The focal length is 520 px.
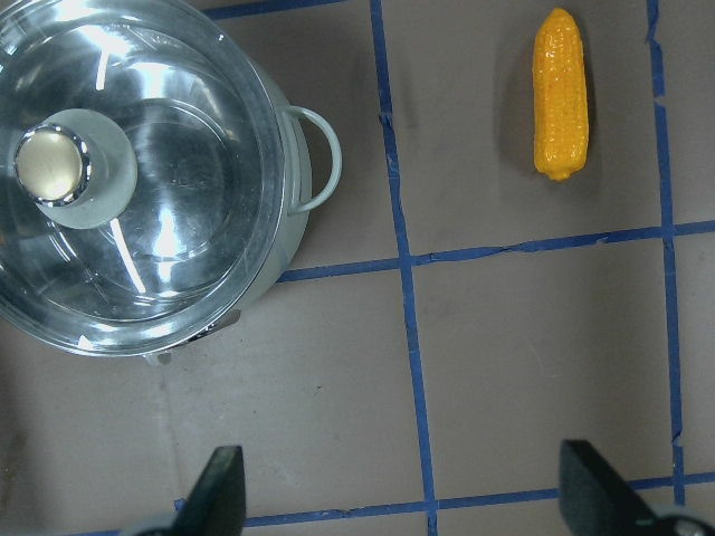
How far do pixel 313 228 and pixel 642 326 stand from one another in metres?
0.31

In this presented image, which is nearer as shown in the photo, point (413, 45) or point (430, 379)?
point (413, 45)

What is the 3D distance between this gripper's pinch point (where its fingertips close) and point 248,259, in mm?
227

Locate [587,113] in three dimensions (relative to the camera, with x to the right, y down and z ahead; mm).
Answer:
(184, -125, 426)

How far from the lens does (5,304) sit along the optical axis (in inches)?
13.97

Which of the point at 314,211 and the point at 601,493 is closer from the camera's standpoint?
the point at 601,493

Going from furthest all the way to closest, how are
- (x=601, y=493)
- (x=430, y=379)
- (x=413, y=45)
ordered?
(x=430, y=379)
(x=413, y=45)
(x=601, y=493)

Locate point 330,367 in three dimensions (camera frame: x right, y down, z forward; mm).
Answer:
(-32, 97, 485)

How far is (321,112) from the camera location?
45.8 centimetres

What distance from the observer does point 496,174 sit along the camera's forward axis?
46.0 cm

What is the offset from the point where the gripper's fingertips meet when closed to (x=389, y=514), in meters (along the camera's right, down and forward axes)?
(0.013, 0.182, 0.340)

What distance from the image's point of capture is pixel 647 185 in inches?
17.99

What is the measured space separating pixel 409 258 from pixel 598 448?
0.25 meters

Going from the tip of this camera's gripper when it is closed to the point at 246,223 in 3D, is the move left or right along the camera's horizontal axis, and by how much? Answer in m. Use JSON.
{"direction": "left", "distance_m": 0.095}

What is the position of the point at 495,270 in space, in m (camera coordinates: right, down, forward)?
(0.119, 0.006, 0.470)

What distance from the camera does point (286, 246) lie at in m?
0.40

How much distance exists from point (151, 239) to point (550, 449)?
401mm

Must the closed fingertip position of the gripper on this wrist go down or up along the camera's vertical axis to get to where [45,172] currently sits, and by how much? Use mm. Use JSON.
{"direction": "up", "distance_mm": 109}

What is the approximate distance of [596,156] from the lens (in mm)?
456

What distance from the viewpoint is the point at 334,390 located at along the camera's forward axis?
487 millimetres

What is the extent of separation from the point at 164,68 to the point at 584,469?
0.37 m

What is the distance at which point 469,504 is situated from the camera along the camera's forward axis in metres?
0.50

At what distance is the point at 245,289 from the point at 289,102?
0.19 m

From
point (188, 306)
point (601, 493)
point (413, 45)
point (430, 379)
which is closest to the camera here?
point (601, 493)

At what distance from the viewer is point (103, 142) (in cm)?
29.2

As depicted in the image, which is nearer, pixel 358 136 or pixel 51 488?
pixel 358 136

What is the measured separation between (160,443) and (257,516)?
0.12 m
